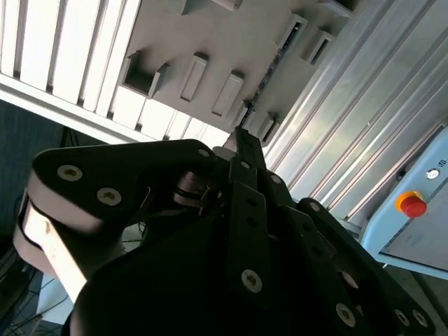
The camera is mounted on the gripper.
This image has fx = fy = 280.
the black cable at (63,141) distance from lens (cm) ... 111
